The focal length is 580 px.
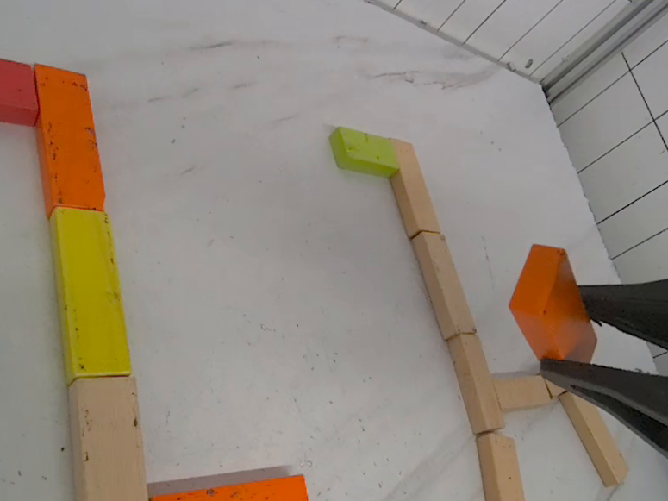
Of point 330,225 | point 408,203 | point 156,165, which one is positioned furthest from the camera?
point 408,203

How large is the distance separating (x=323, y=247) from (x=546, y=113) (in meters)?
0.53

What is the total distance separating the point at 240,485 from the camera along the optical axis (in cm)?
29.9

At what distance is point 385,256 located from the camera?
0.48 m

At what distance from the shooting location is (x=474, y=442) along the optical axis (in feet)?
1.47

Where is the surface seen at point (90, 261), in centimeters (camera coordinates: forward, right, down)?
(30.2, -12.7, 0.7)

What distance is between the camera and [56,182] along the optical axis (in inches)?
12.31

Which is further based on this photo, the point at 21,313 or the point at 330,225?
the point at 330,225

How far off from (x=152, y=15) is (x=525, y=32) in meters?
0.53

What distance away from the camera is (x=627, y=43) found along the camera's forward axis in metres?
0.83

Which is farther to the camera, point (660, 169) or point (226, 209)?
point (660, 169)

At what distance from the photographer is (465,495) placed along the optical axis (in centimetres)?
41.5

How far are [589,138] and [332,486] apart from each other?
69.3cm

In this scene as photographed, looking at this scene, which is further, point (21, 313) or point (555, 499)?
point (555, 499)

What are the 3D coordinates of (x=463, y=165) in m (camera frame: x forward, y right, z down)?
(0.628, 0.137, -0.081)

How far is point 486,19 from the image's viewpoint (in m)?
0.75

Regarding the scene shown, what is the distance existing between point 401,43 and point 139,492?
528 mm

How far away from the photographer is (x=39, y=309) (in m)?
0.29

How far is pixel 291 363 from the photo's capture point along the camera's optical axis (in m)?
0.37

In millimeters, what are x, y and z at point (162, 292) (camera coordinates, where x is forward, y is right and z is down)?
(338, -100, 24)

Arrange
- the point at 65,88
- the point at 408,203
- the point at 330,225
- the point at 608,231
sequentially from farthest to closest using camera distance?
1. the point at 608,231
2. the point at 408,203
3. the point at 330,225
4. the point at 65,88

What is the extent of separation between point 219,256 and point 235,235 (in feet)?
0.07

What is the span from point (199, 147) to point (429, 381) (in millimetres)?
236
